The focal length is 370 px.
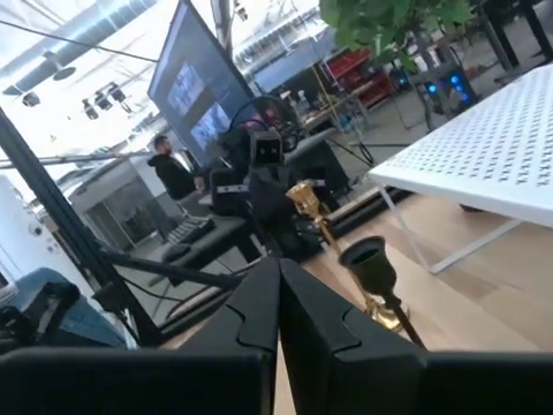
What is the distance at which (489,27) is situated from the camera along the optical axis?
4530mm

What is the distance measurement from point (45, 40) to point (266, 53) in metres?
2.428

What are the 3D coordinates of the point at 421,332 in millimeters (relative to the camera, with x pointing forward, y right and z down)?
(414, 153, 133)

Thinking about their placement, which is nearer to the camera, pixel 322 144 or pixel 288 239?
pixel 288 239

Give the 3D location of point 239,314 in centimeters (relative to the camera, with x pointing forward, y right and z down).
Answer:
(6.9, -0.7, 2.0)

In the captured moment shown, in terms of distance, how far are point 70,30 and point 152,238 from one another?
94.86 inches

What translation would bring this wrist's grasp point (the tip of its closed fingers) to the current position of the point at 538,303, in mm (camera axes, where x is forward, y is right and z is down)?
(257, 240, 70)

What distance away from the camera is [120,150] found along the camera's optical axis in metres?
4.396

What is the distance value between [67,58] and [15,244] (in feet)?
6.590

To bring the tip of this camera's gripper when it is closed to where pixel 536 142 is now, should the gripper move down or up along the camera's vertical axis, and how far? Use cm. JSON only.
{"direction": "up", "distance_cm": 6.7}

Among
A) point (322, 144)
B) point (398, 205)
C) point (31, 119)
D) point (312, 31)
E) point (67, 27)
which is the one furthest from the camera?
point (312, 31)

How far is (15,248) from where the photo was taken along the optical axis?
11.860ft

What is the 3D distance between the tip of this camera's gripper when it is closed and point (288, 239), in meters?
0.668

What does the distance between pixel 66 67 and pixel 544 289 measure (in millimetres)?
4434

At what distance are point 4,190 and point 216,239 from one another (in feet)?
11.788

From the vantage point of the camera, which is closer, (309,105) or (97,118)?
(97,118)

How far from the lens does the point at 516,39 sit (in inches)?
176.13

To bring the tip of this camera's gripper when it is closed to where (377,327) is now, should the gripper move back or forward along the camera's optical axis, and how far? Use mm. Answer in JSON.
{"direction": "back", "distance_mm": 43}

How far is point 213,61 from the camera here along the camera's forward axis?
1088 mm

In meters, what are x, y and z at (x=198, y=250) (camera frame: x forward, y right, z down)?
(1.163, -0.245, 0.136)

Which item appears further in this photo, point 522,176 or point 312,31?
point 312,31

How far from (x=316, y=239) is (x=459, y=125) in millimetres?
393

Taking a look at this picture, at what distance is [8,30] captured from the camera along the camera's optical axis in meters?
3.383

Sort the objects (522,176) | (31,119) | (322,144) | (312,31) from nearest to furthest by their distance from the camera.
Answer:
(522,176)
(322,144)
(31,119)
(312,31)

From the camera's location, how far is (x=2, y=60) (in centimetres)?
340.6

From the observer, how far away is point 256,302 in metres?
0.075

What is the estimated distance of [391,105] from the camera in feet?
16.124
